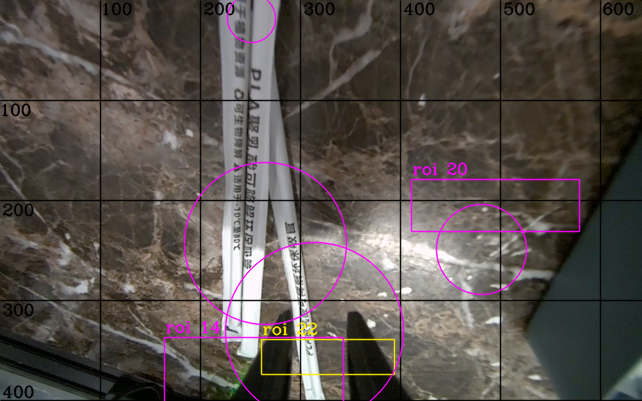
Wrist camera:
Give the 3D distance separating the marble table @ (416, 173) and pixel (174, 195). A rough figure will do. About 5 inches.
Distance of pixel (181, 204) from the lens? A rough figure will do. Its depth is about 5 inches.
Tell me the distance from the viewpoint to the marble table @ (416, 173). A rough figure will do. It's roughly 4 inches from the lens.
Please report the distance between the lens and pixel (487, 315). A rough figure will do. Around 5 inches.
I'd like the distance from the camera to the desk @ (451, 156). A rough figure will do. It's roughly 4 inches from the lens.
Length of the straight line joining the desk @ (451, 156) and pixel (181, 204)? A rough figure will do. The distance is about 5 inches.
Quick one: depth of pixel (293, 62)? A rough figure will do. Depth: 4 inches.
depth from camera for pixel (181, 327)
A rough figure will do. Pixel (181, 327) sits about 6 inches away.
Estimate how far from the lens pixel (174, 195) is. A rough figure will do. Maybe 5 inches.
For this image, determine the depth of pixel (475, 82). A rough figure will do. 3 inches, roughly.
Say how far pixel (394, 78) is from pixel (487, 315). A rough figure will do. Around 5 inches, point to point.
